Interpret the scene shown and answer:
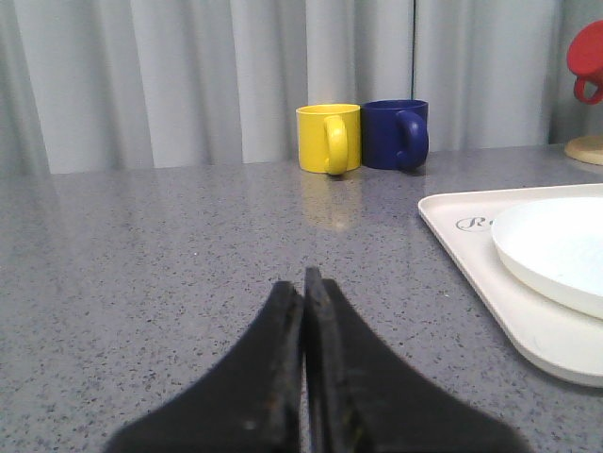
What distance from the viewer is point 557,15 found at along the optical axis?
63.1cm

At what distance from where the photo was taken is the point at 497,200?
1.537 feet

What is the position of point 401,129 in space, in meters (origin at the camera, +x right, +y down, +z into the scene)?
(0.127, -0.096, 0.589)

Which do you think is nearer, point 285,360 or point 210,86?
point 285,360

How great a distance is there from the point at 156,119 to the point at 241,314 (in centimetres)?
46.4

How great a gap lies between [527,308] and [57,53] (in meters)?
0.667

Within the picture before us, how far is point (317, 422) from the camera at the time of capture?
0.095 m

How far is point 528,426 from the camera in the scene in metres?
0.208

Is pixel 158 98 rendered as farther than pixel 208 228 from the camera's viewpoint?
Yes

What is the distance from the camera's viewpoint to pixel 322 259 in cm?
37.7

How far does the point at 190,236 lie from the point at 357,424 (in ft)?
1.308

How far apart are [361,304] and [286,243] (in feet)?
0.392

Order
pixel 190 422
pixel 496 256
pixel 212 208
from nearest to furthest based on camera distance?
pixel 190 422 → pixel 496 256 → pixel 212 208

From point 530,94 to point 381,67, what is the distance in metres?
0.219

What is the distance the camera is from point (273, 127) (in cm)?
69.9

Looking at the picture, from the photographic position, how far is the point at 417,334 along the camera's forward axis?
275 mm

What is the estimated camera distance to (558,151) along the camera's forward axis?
653mm

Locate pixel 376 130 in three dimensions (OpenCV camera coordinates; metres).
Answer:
(0.098, -0.099, 0.613)

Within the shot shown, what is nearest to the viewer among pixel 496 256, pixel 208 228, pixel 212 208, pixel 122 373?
pixel 122 373

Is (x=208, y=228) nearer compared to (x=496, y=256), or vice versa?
(x=496, y=256)

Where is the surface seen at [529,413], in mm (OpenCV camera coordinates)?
(104, 96, 214)

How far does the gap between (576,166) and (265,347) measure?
0.607 m

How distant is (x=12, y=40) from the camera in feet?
2.163
